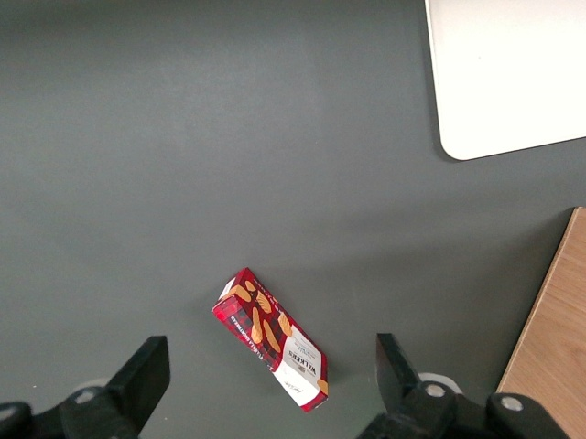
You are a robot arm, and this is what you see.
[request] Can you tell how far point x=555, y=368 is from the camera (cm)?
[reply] It's 48.3 cm away.
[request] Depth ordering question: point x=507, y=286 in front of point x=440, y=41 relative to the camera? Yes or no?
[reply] no
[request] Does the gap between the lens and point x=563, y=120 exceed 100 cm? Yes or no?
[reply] no
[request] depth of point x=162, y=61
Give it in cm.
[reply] Point x=162, y=61 sits about 50.5 cm away.
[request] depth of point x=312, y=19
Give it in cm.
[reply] I'd say 48.8 cm.
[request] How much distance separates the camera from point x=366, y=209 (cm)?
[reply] I'd say 54.7 cm.
